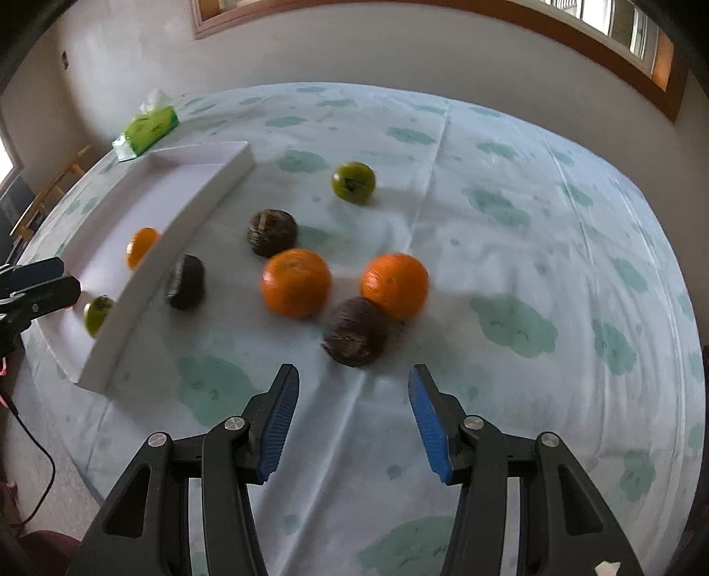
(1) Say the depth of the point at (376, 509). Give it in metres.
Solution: From the lens, the point at (376, 509) is about 0.11 metres away.
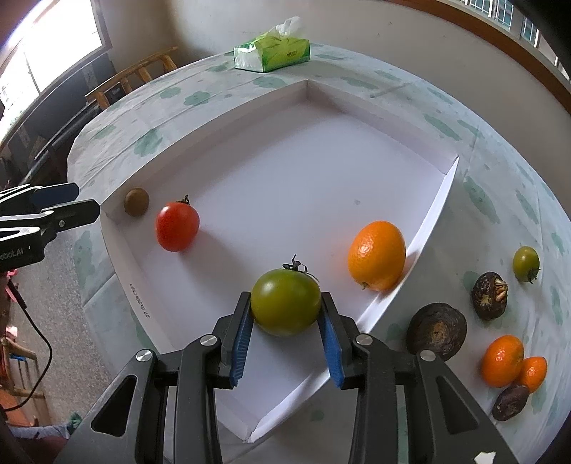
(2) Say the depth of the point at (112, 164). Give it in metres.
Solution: From the lens, the point at (112, 164) is about 0.22 metres away.
